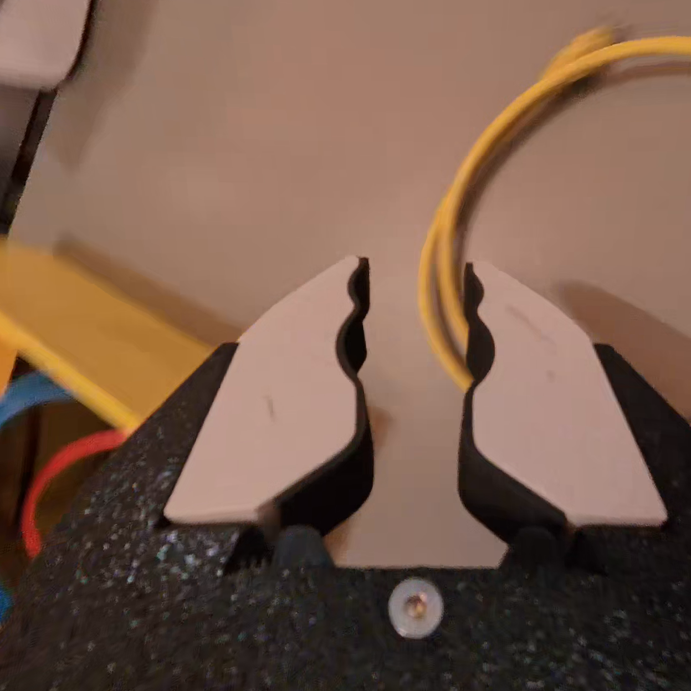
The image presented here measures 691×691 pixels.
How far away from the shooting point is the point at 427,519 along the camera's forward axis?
0.753 feet

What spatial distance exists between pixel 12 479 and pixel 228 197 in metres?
0.246

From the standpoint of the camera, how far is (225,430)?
0.080m

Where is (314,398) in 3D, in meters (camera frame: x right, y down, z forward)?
(-0.004, 0.009, 0.083)

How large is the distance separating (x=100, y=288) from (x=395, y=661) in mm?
330

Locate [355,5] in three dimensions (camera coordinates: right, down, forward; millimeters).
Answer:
(6, -187, 229)

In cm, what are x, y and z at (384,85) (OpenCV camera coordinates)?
(2.2, -14.0, 22.4)

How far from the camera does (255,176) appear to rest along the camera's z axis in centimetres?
27.1

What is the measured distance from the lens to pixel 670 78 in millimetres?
157

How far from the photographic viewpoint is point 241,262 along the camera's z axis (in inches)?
11.04

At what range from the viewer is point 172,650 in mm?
53

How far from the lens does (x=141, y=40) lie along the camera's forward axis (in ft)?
1.025

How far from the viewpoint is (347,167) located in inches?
9.41

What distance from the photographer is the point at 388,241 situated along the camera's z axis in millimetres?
230

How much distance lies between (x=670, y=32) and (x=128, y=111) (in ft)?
1.079
